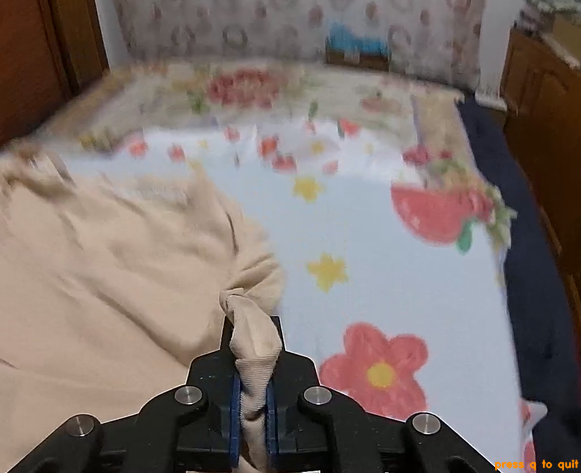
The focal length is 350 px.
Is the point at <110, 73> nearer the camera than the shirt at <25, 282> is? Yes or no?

No

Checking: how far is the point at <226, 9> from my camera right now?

From the lens, the point at <226, 9> is about 158.2 cm away.

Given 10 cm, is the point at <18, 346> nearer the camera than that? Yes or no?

No

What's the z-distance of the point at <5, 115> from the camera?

The distance from the camera to the point at <5, 115> comes out to 81.1 cm.

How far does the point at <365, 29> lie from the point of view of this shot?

From where the picture was taken, the point at <365, 29> is about 155.7 cm away.

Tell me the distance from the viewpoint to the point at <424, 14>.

The range from the camera to the point at <424, 14> is 141.3 cm.

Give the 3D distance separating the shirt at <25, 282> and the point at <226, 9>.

The shirt at <25, 282> and the point at <226, 9> are 188.2 cm apart.

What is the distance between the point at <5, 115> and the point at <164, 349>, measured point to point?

The segment joining the point at <5, 115> and the point at <164, 349> has a length of 115.8 cm.

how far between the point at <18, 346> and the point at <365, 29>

From the point at <18, 346> to the point at <365, 29> it is 187.8 cm.

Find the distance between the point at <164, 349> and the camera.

The camera is separated from the point at <164, 349> by 15.6 cm.

